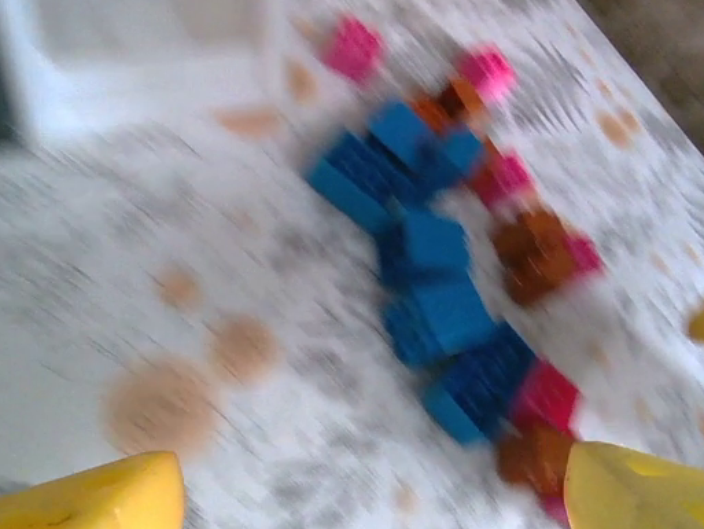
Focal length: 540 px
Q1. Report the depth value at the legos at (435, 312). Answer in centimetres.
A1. 25 centimetres

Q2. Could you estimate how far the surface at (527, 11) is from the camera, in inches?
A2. 21 inches

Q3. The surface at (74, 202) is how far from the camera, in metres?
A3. 0.23 metres

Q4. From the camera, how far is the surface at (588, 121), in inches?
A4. 19 inches

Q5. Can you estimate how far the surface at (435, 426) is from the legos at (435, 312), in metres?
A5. 0.06 metres

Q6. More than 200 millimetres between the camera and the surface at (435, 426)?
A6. yes

